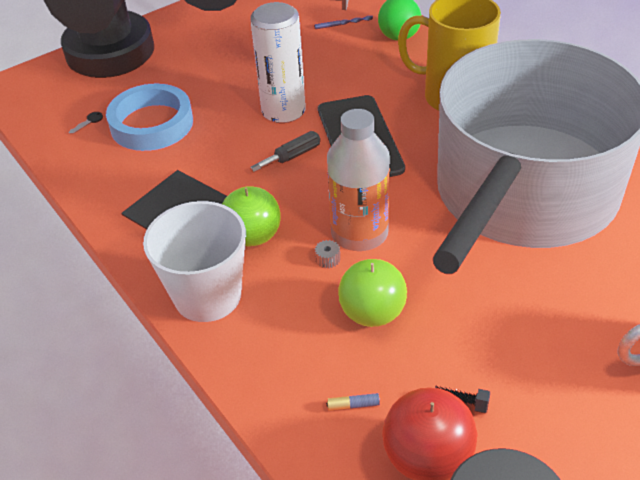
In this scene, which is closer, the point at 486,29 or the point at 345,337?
the point at 345,337

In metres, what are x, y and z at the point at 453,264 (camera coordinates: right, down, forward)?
(0.102, 0.019, 0.646)

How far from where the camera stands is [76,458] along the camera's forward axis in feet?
4.814

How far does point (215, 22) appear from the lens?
116.4 cm

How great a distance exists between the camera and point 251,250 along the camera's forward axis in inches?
33.66

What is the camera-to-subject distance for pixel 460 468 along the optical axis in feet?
1.870

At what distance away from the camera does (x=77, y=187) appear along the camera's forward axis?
936 millimetres

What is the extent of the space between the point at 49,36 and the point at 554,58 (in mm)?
1896

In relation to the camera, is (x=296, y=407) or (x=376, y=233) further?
(x=376, y=233)

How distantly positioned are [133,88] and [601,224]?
1.853 feet

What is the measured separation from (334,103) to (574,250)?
34.0 cm

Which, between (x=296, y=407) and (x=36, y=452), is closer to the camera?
(x=296, y=407)

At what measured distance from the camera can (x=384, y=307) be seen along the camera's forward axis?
0.743 meters

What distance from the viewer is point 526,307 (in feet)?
2.579

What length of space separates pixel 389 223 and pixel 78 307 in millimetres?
1020

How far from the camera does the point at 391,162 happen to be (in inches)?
36.50

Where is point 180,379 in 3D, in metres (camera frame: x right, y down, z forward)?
(-0.261, 0.261, 1.573)
